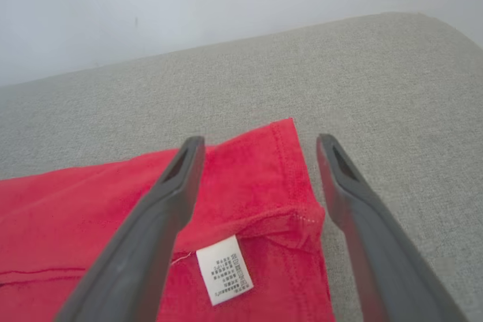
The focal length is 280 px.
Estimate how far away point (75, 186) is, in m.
0.225
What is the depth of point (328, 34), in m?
0.385
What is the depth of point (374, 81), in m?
0.293
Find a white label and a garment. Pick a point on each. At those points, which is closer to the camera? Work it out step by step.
White label: at (222, 266), depth ≈ 17.2 cm
Garment: at (7, 237), depth ≈ 20.1 cm
Compare the depths: 17.2 < 20.1
Closer: white label
